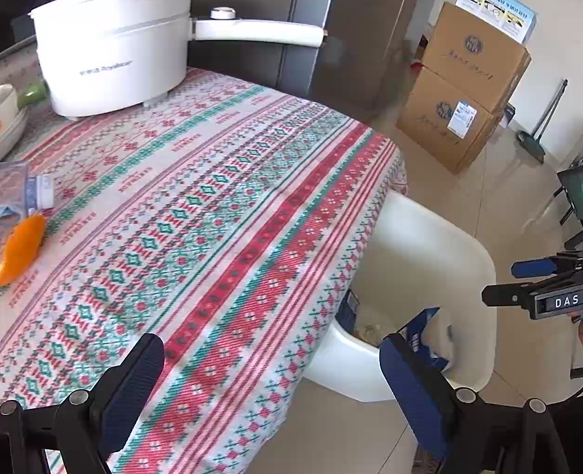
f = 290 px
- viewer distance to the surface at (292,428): 38 cm.
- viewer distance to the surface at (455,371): 29 cm.
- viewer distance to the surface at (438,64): 80 cm.
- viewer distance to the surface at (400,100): 118 cm.
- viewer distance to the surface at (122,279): 17 cm.
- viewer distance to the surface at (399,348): 9 cm.
